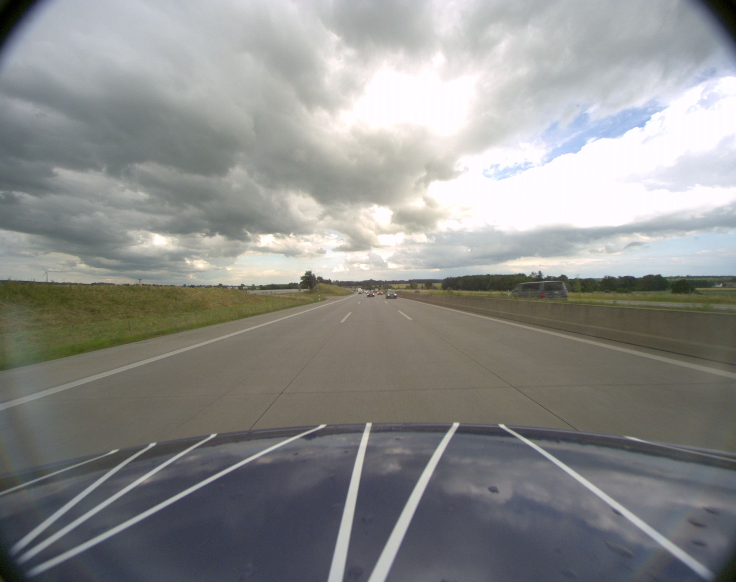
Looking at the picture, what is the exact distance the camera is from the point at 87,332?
19.9 meters

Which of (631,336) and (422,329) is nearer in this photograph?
(631,336)

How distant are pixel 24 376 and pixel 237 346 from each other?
4312mm

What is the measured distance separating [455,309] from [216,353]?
54.3 feet

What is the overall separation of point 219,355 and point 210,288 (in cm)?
5764

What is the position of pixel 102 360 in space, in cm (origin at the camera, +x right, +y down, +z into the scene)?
(-728, 181, 704)

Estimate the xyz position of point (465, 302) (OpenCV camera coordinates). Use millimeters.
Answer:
(6693, 575, 17962)

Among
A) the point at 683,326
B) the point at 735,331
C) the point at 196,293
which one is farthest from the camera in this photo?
the point at 196,293

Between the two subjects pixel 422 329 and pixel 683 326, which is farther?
pixel 422 329

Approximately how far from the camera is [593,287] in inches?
540

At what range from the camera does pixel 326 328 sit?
1165 centimetres

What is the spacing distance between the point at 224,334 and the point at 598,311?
1313 cm

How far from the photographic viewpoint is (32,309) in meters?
22.8

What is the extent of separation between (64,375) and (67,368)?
2.51ft

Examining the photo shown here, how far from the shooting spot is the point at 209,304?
45.1 meters

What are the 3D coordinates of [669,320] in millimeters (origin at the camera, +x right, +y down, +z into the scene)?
(6586, 583, 5663)

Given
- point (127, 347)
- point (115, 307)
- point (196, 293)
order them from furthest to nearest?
point (196, 293)
point (115, 307)
point (127, 347)

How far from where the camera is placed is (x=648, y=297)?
1073 inches

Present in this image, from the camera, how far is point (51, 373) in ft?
19.3

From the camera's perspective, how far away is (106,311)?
28011mm

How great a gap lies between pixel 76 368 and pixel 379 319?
11.1 metres

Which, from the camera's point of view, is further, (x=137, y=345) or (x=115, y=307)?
(x=115, y=307)

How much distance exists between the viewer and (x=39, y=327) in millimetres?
21006
